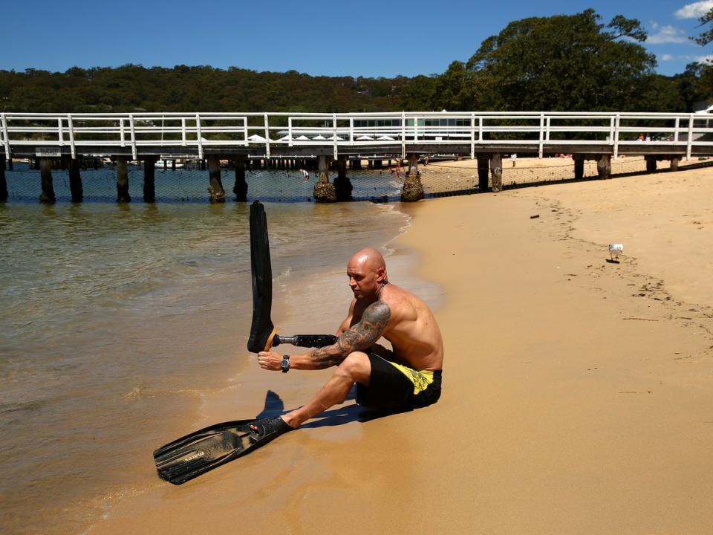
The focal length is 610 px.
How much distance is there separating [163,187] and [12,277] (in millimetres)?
28507

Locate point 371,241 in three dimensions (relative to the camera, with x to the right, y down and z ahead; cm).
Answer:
(30, -51, 1181)

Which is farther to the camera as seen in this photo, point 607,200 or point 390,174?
point 390,174

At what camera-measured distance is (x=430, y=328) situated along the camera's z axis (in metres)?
3.62

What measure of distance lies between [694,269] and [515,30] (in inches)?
2432

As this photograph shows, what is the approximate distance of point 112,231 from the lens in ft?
46.9

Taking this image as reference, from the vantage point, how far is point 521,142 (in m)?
18.2

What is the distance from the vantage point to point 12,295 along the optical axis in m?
7.71

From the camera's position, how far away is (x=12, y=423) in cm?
392

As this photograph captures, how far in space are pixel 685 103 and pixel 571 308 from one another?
65696 mm

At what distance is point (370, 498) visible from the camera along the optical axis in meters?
2.70

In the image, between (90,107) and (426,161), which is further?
(90,107)

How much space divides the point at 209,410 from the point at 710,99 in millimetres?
31117

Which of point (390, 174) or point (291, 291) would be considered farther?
point (390, 174)

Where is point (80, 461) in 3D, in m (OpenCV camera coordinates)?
(-1.54, 1.08, 3.40)

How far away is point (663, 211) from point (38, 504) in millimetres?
9591

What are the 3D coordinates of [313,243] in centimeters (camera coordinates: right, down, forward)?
(-85, -47, 1195)

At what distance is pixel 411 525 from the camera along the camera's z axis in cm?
247

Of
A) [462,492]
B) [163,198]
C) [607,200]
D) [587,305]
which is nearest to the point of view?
[462,492]

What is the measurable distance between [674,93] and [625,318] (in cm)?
6442

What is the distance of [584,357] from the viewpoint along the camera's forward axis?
163 inches

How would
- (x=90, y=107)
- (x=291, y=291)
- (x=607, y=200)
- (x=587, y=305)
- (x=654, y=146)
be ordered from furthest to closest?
(x=90, y=107) > (x=654, y=146) > (x=607, y=200) > (x=291, y=291) > (x=587, y=305)

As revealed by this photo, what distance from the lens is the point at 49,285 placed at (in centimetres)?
820
